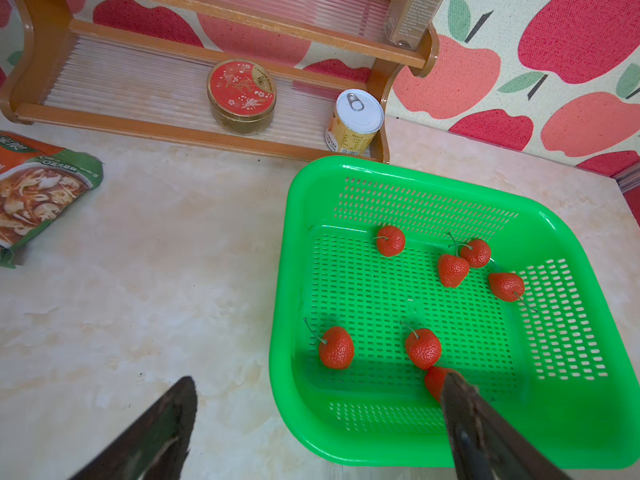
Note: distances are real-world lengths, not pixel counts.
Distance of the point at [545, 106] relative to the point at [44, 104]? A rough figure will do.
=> 82 cm.
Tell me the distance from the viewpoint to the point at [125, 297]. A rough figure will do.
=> 28 cm.
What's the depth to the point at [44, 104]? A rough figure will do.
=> 35 cm.
